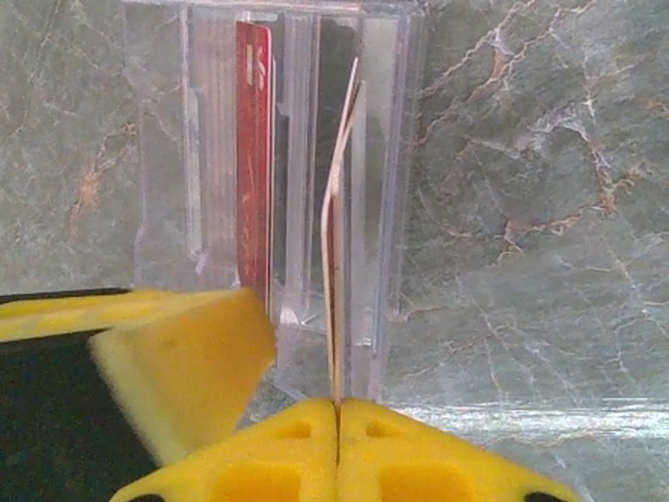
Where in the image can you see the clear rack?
(380, 76)

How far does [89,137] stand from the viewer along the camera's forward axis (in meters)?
0.261

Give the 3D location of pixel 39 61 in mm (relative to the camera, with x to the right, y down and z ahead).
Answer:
(-134, -86, 261)

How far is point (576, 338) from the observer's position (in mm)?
181

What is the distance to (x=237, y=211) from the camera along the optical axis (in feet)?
0.736

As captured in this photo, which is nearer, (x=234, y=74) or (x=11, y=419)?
(x=11, y=419)

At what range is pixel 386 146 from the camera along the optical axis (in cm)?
18.4

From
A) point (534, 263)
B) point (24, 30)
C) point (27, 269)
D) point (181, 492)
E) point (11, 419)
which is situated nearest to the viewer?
point (181, 492)

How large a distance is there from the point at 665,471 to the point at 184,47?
0.708ft

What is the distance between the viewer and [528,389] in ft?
0.640

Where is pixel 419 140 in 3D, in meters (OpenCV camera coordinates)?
(0.027, -0.035, 0.185)

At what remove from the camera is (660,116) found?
0.150 metres

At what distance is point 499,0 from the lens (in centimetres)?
15.9

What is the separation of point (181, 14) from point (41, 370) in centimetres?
15.8

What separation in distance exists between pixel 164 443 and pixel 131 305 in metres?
0.031

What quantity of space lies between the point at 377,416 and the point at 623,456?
13.7cm

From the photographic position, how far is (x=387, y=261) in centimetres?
20.4

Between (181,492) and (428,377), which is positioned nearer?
(181,492)
